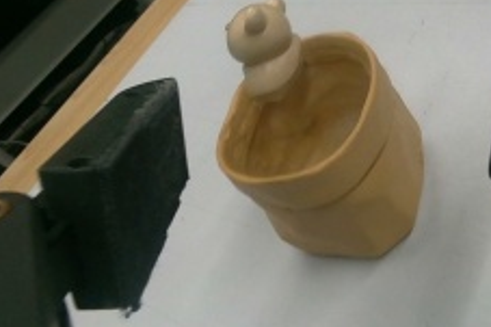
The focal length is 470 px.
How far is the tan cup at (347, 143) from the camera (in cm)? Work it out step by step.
True size ≈ 7.1 cm
Endpoints: (264, 207), (402, 102)
Size in pixels = √((402 - 264)² + (207 - 102)²) = 173 px
Distance from the camera = focal length · true size / size in pixels = 470 · 7.1 / 173 = 19.3 cm
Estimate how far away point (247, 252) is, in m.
0.25
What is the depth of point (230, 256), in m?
0.25
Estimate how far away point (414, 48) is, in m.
0.29
